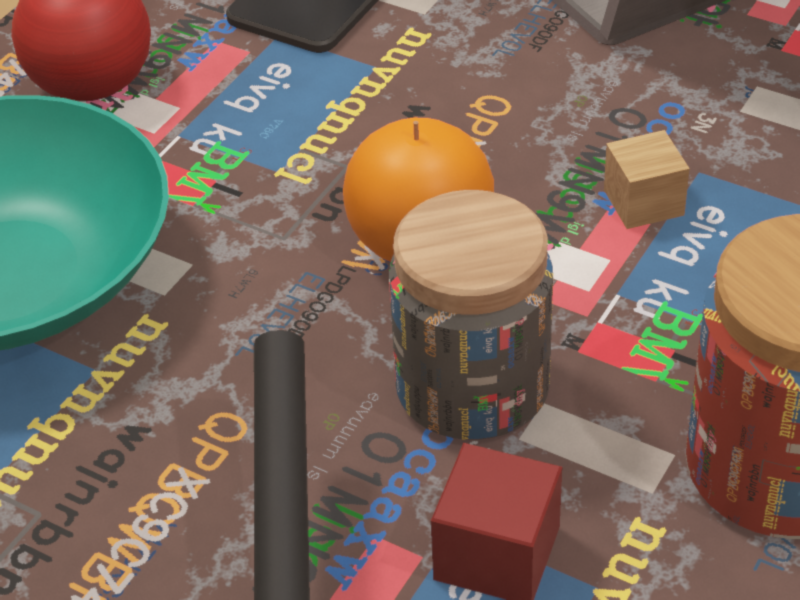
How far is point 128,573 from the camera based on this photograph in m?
0.73

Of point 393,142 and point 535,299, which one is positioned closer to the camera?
point 535,299

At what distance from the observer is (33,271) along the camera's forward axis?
862 millimetres

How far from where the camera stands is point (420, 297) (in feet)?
2.37

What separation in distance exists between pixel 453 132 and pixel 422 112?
4.60 inches

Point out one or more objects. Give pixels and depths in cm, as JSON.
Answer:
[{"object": "jar", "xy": [471, 314], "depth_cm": 71.7}]

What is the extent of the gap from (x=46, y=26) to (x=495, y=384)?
341 millimetres

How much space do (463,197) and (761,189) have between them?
214 millimetres

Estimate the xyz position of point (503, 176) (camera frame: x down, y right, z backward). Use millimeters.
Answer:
(-66, 55, -905)

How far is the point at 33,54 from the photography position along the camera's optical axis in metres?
0.92

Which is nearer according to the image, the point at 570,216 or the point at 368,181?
the point at 368,181

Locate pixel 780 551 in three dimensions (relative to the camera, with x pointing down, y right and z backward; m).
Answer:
(0.107, 0.163, -0.728)

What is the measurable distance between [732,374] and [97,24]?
1.375ft

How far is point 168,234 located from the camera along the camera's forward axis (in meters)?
0.88

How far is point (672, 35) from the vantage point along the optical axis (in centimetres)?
98.5

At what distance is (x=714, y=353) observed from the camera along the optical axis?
68.4 cm

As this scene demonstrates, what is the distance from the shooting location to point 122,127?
2.877 feet

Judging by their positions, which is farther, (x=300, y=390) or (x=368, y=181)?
(x=368, y=181)
